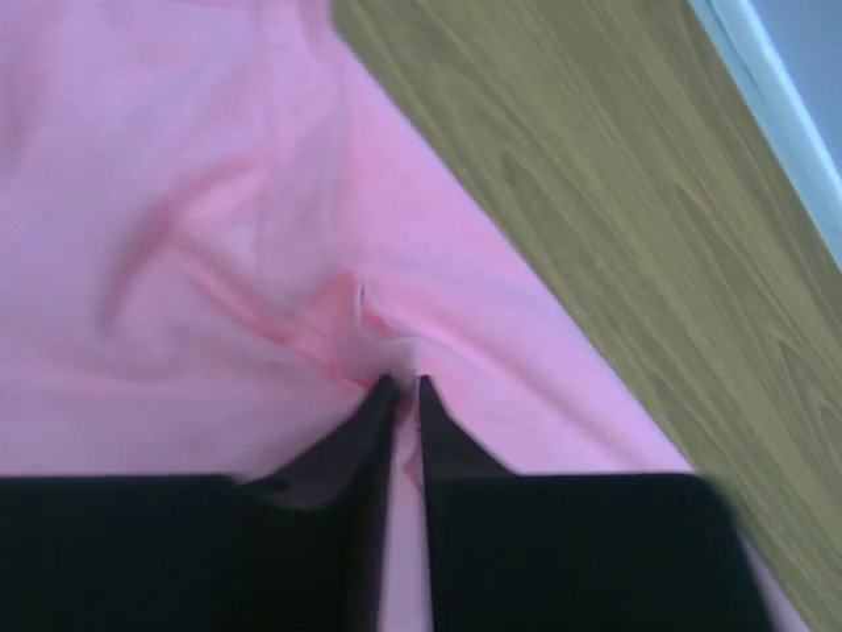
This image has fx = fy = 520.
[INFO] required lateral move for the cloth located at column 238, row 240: Left.
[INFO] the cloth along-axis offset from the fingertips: 0.039 m.
